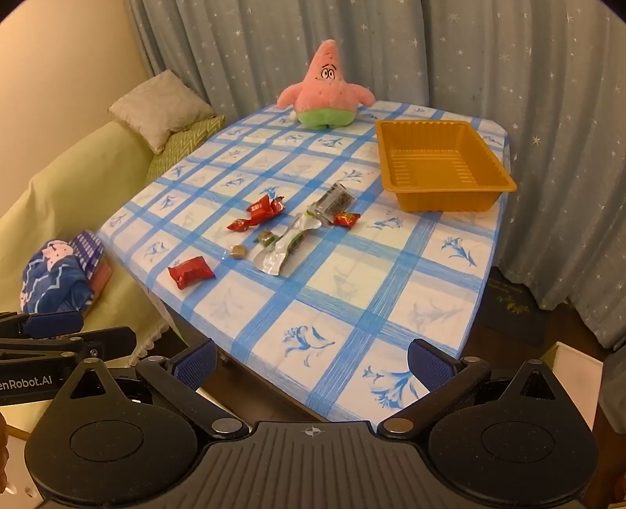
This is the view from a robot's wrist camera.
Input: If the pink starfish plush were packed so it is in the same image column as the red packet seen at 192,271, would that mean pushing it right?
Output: no
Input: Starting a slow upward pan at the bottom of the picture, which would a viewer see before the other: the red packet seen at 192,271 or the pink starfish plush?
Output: the red packet
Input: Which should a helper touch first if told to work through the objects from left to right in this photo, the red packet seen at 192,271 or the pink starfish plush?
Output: the red packet
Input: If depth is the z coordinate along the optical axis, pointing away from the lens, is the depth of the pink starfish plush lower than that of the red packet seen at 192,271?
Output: no
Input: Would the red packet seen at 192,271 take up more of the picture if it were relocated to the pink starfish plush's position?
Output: no
